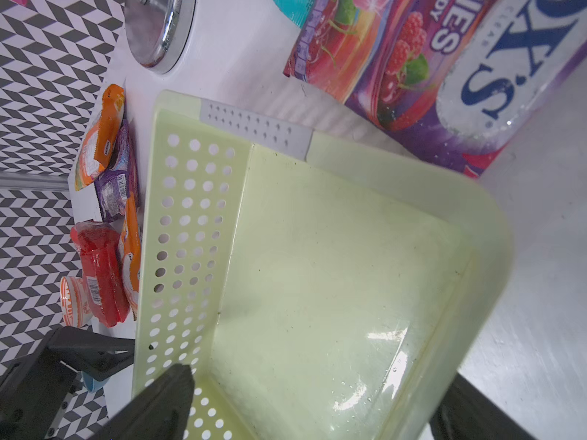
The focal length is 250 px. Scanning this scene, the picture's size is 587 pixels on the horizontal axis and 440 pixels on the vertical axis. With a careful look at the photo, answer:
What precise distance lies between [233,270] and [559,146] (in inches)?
9.00

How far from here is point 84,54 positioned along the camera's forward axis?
42.9 cm

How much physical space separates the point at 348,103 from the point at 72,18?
49.0cm

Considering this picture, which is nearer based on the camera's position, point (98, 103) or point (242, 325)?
point (242, 325)

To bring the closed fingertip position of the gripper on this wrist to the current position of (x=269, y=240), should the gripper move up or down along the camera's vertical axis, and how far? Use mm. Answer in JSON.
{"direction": "up", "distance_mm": 37}

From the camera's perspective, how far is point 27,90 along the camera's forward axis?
0.459 m

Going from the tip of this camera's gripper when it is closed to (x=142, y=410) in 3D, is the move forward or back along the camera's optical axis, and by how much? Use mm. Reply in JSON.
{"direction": "back", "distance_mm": 29}

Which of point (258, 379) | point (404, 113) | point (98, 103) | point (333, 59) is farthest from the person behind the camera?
point (98, 103)

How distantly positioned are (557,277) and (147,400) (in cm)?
16.8

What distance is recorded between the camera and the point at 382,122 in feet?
0.472

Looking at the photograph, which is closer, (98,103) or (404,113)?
(404,113)

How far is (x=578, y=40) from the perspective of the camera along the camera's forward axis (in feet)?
0.321

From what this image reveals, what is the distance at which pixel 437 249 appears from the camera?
0.137 meters

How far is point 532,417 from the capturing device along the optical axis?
11.9 cm

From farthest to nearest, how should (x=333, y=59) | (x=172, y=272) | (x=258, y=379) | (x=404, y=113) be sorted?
(x=258, y=379)
(x=172, y=272)
(x=333, y=59)
(x=404, y=113)

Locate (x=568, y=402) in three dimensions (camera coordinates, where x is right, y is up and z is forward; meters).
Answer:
(0.125, -0.078, 0.112)

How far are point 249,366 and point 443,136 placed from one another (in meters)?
0.233

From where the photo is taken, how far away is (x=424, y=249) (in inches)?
5.53

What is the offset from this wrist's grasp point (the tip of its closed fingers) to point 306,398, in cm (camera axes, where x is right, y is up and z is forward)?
(0.8, -8.1, 10.3)

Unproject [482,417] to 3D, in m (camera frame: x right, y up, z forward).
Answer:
(0.048, -0.047, 0.063)

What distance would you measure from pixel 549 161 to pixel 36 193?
1.019m

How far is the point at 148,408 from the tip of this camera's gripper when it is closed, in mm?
51

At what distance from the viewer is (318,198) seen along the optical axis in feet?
0.597

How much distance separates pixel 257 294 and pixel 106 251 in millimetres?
312

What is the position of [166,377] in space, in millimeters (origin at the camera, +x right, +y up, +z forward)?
(-42, -48, 78)

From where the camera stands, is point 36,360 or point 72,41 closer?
point 36,360

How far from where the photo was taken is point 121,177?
0.385 metres
